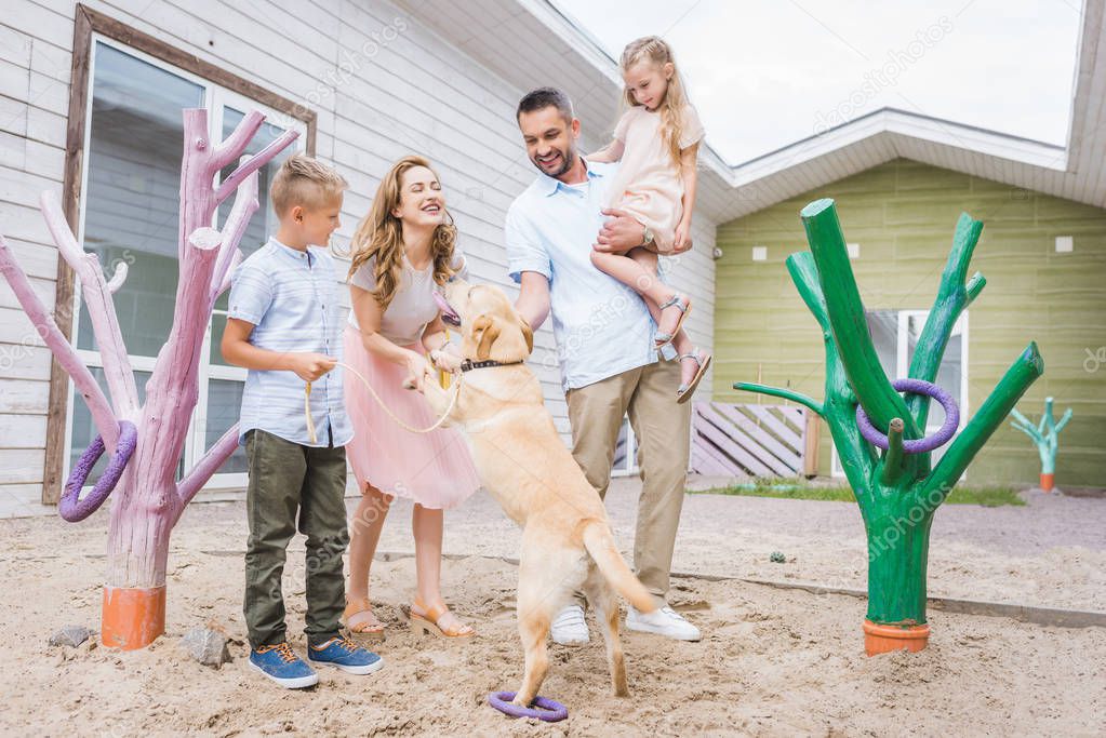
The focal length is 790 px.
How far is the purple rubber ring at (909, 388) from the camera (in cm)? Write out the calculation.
Opposite edges: (856, 415), (960, 415)
True size ~ 31.6 cm
Apparent size = 960 - 856 = 104 px
Distance = focal length * true size / apparent size = 790 * 31.6 / 104 = 240.0 cm
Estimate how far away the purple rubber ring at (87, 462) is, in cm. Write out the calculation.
Opposite edges: (127, 421), (69, 522)
True size ~ 33.5 cm
Apparent size = sqrt((127 - 69)**2 + (522 - 421)**2) = 116 px
Distance = focal length * true size / apparent size = 790 * 33.5 / 116 = 228.1 cm
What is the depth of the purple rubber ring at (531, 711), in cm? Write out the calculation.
Opposite edges: (487, 700), (568, 714)
True size ~ 20.5 cm
Apparent size = sqrt((568 - 487)**2 + (714 - 700)**2) = 82 px
Distance = focal length * true size / apparent size = 790 * 20.5 / 82 = 197.5 cm
